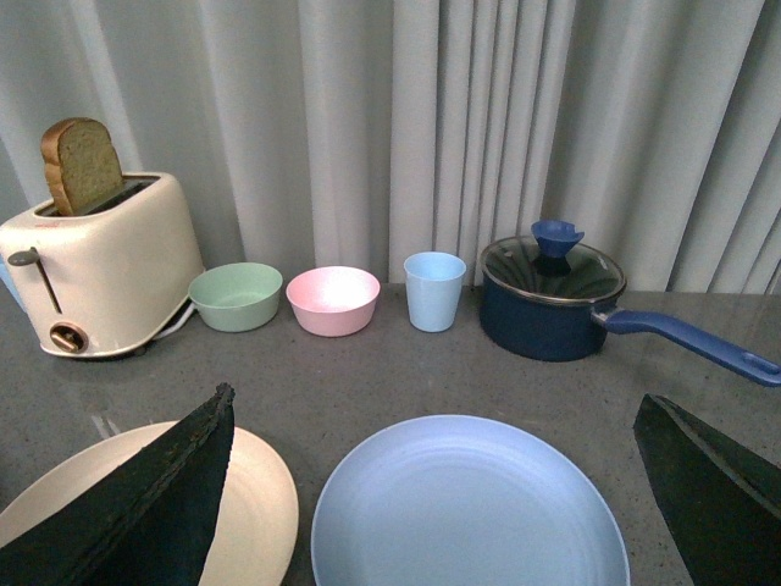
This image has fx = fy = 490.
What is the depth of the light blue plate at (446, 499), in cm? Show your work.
True span ≈ 22.1 cm
Opposite edges: (319, 500), (603, 500)
Apparent span = 603 - 319 = 284 px
Depth = focal length × true span / apparent span = 490 × 22.1 / 284 = 38.1 cm
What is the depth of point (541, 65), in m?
0.569
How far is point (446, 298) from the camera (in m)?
0.589
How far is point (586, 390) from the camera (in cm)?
52.8
